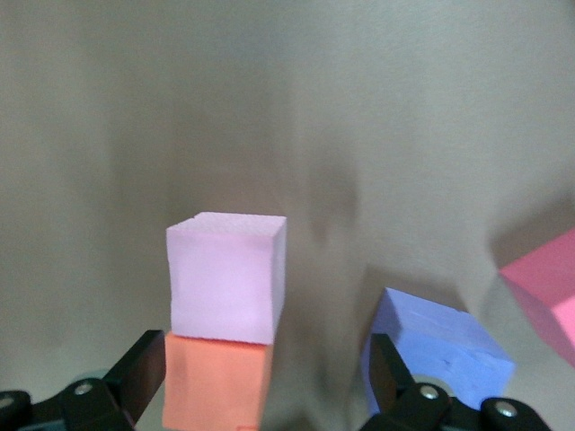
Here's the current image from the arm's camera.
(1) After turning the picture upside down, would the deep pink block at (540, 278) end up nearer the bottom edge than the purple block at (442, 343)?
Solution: yes
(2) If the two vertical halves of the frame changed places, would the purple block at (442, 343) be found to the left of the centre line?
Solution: yes
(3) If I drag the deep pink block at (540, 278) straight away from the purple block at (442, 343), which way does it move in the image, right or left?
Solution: right
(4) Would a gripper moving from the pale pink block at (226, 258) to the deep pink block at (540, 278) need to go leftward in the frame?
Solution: no
